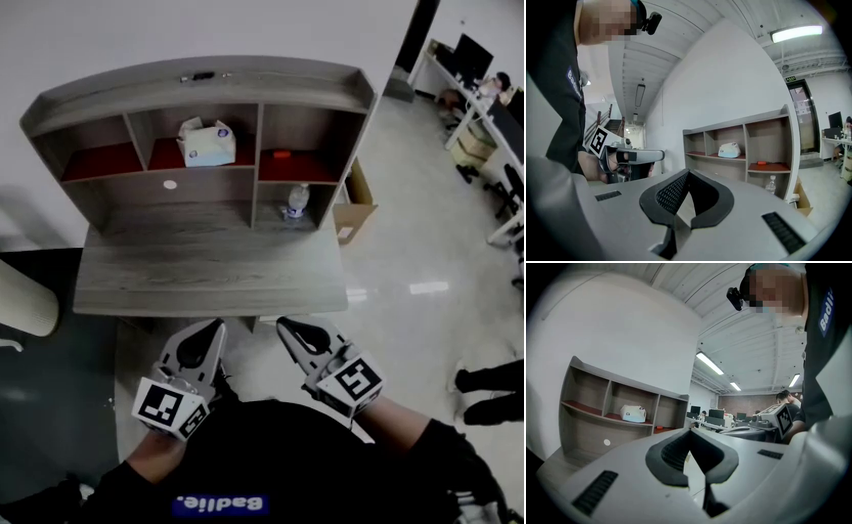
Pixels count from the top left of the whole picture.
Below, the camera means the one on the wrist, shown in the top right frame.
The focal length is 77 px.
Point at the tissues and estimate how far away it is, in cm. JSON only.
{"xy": [729, 150], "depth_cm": 46.0}
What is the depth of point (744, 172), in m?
0.454
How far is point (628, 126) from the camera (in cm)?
387.4
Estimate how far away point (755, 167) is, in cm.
34.7
